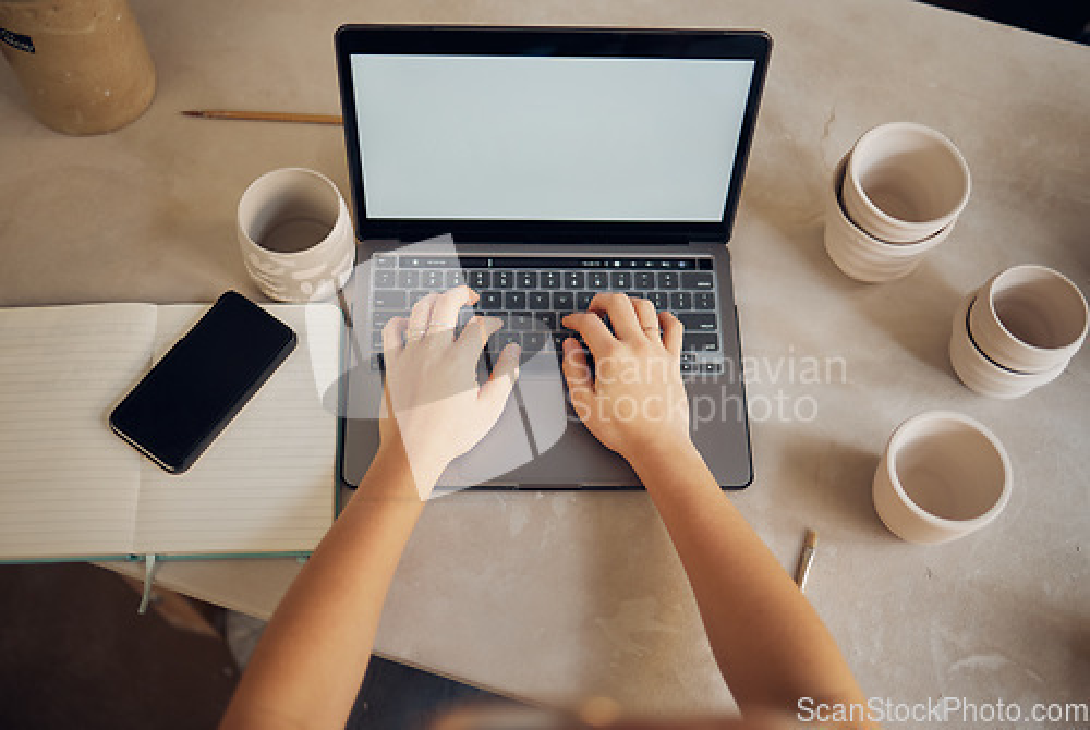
Q: Would the black smartphone go between two walls 3 centimetres apart? Reply YES or NO.
A: NO.
Q: What would you say the width of the white ceramic cup @ (940, 478) is?
A: 9.2 centimetres.
Q: How broad is the laptop?
A: 29.4 centimetres.
